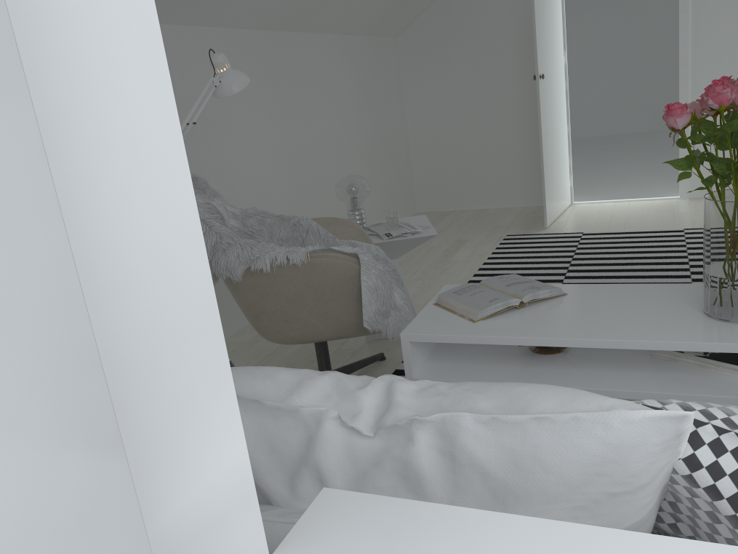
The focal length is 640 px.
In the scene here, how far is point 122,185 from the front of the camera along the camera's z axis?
0.94 ft

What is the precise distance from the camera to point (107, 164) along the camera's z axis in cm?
28

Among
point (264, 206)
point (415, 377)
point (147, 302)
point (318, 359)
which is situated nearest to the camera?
point (147, 302)

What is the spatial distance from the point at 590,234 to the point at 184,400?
15.2ft

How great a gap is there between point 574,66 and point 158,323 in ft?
37.2

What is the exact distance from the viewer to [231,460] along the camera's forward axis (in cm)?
36

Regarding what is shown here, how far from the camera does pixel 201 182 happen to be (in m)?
2.51

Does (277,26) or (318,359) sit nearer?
(318,359)

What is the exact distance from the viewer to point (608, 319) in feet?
5.68

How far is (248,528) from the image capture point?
1.21ft

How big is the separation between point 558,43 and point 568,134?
771mm

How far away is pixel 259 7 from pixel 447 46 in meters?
2.58

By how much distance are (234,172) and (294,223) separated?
978mm

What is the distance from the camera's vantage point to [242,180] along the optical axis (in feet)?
12.1

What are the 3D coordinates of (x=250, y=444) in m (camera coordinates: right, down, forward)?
(-0.13, 0.19, 0.72)

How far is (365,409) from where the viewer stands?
0.71 metres

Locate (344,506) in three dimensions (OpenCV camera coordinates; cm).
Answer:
(-2, 15, 43)

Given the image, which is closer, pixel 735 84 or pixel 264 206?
pixel 735 84

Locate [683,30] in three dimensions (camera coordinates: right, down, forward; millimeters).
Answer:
(2436, -1907, 4995)

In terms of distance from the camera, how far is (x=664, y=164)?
708 centimetres

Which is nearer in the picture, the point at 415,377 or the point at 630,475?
the point at 630,475

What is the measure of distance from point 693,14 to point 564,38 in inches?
37.5

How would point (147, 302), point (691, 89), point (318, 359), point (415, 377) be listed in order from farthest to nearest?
1. point (691, 89)
2. point (318, 359)
3. point (415, 377)
4. point (147, 302)
